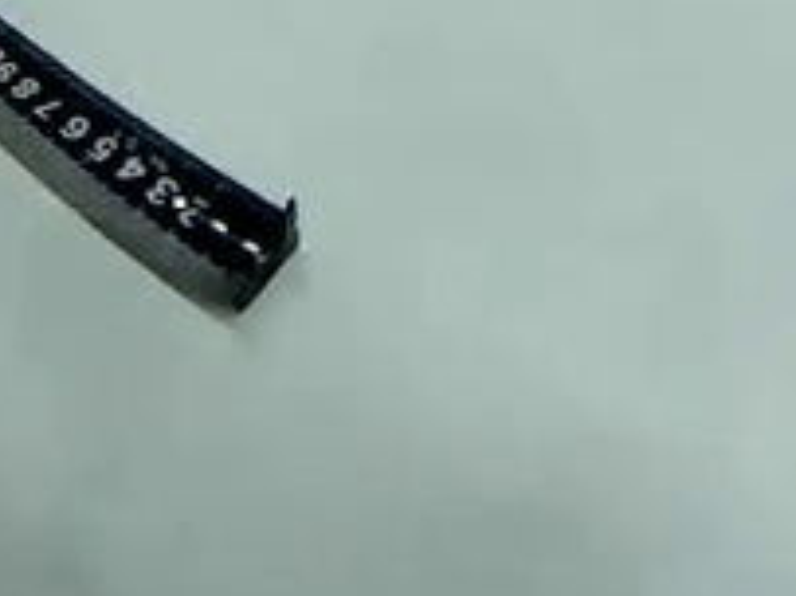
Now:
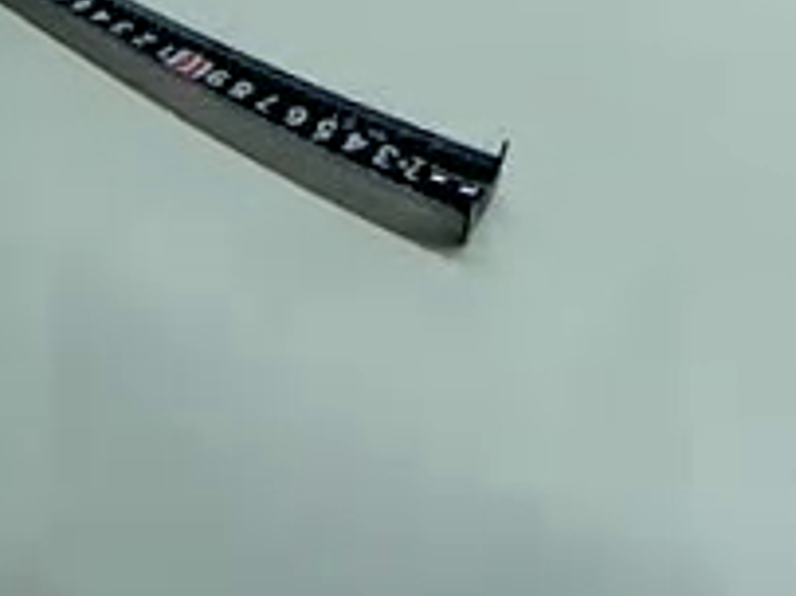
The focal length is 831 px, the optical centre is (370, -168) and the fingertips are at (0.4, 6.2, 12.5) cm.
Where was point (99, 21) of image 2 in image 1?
out of view
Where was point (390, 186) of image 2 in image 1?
[158, 229]
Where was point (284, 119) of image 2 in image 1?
[60, 130]
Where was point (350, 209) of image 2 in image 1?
[121, 247]
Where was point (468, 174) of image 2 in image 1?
[254, 227]
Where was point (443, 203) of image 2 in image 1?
[216, 262]
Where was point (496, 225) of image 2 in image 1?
[310, 272]
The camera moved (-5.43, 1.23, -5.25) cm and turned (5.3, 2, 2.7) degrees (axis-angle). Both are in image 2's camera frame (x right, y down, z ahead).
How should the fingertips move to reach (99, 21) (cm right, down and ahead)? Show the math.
Same point in image 1: out of view, so can't triangulate
Estimated depth ≈ 26.3 cm
Right of the camera ≈ -9.1 cm
Down from the camera ≈ 6.3 cm
From the fingertips = (right, down, depth) - fingertips = (-9.1, 6.3, 26.3) - (0.4, 6.2, 12.5) = (-9.5, 0.1, 13.8) cm
Between the fingers? no
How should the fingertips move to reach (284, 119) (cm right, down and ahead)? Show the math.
Same point in image 1: (60, 130)
Lens distortion: too large to triangulate
Estimated depth ≈ 23.3 cm
Right of the camera ≈ -2.5 cm
Down from the camera ≈ 8.4 cm
From the fingertips = (right, down, depth) - fingertips = (-2.5, 8.4, 23.3) - (0.4, 6.2, 12.5) = (-2.9, 2.2, 10.8) cm
Between the fingers? no
